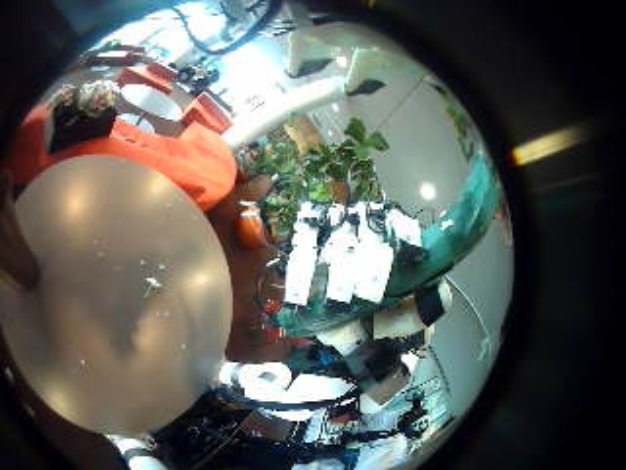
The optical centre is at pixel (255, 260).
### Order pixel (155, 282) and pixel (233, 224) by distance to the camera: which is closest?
Pixel (155, 282).

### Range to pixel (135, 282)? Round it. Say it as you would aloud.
Thirteen inches.

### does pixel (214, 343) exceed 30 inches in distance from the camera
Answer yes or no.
No.

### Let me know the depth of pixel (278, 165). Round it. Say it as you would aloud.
Seventy-four inches.

